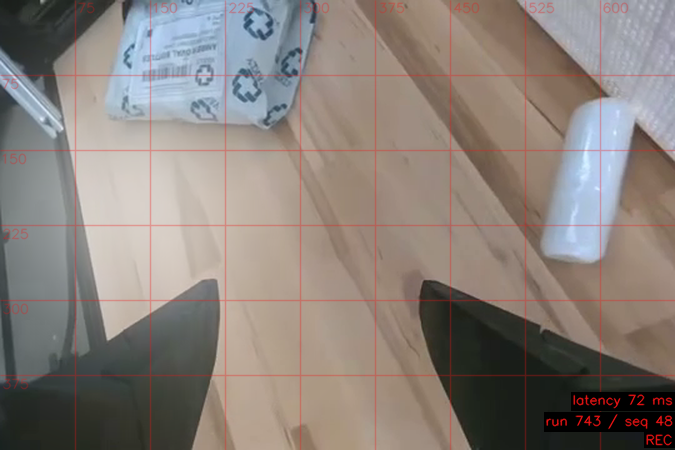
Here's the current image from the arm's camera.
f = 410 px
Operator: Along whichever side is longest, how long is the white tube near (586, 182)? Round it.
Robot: approx. 3 inches
